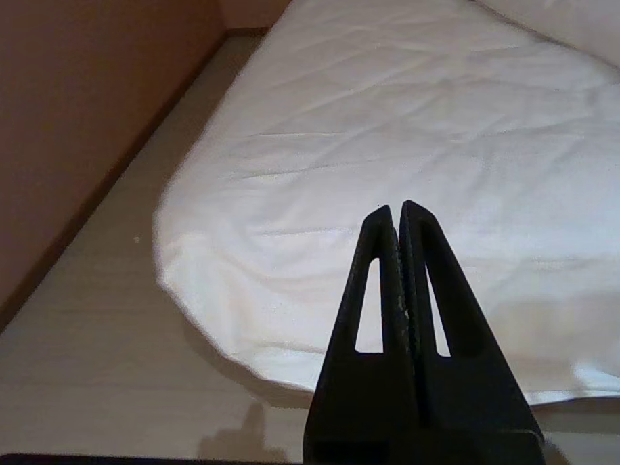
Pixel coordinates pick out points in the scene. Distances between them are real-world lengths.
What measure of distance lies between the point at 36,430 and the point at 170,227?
69.6 centimetres

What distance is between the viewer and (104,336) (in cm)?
107.7

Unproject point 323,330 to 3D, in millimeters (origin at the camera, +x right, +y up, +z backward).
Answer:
(17, -120, -539)

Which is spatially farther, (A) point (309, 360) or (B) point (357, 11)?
(B) point (357, 11)

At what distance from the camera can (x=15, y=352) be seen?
1089mm

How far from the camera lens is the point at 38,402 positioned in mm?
983

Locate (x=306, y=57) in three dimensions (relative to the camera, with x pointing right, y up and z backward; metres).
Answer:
(-0.004, 0.291, -0.744)

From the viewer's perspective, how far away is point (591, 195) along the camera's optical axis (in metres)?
0.42

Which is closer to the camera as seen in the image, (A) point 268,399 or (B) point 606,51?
(B) point 606,51

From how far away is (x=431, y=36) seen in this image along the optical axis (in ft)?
2.47

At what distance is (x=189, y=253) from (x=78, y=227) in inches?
40.53

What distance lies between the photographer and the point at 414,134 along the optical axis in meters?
0.53

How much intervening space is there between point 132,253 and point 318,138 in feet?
2.90

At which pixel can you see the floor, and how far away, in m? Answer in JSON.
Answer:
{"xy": [94, 369], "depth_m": 1.018}

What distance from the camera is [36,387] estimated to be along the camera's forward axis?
3.311 ft

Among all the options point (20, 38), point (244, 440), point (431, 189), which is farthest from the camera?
point (20, 38)

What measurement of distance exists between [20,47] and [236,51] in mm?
1118

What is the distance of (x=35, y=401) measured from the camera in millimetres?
984
